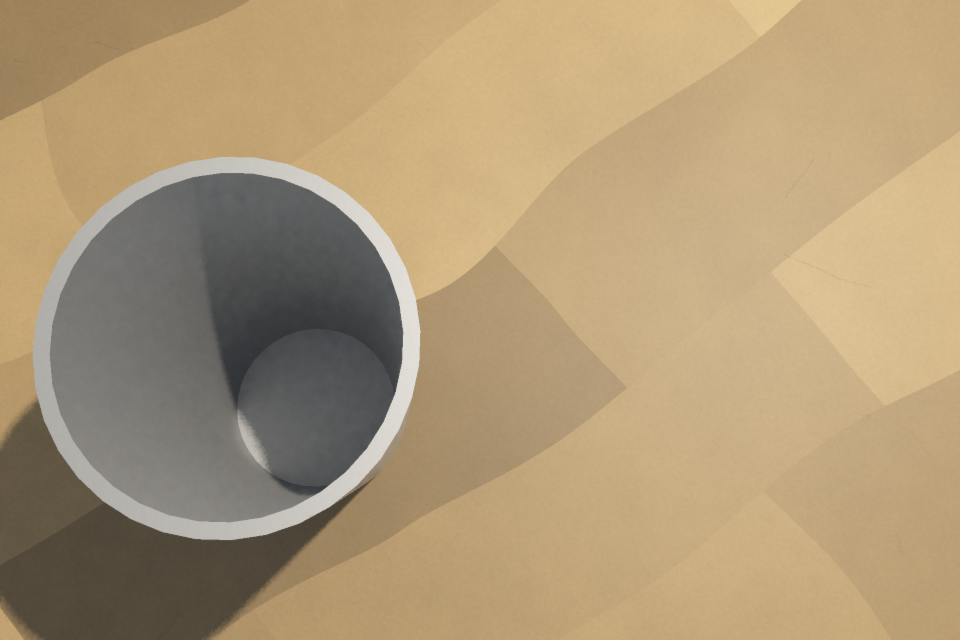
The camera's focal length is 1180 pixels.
Q1. From the camera, how far is the cup seen at (x=227, y=349), in m?
A1. 0.30 m

Q2. Tell me which of point (x=88, y=339) and point (x=220, y=327) is more distant from the lens.
A2. Point (x=220, y=327)

Q3. What distance is point (x=712, y=53) from the camera at, in m?
A3. 0.34 m

